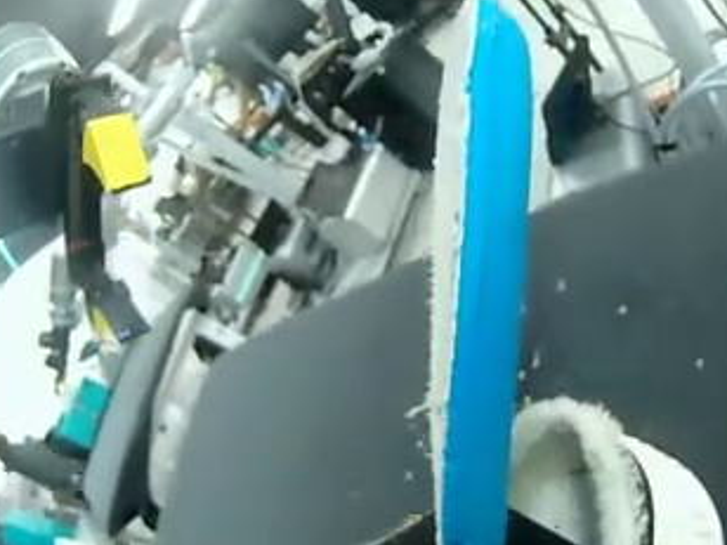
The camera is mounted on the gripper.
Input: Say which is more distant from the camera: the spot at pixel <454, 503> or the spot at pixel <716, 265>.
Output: The spot at pixel <716, 265> is the farther one.
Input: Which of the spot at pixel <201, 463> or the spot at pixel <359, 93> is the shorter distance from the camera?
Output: The spot at pixel <201, 463>, I think.
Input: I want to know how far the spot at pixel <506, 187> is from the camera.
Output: Looks like 72mm.
